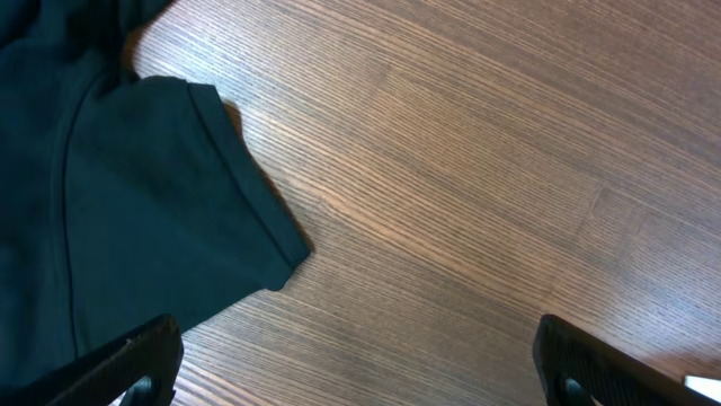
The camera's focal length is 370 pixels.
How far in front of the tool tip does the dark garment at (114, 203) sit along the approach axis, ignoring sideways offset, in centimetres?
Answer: 11.5
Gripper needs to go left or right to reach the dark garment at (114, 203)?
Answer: left
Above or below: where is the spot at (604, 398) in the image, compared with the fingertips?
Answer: below
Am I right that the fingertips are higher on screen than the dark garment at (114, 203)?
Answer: no
